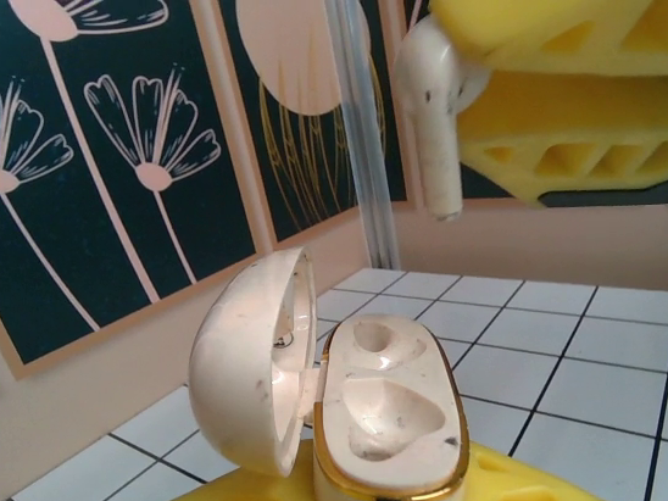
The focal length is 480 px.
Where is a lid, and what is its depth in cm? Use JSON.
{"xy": [254, 377], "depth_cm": 6.0}
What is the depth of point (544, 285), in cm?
68.6
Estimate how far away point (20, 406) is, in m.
0.454
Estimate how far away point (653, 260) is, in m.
0.660
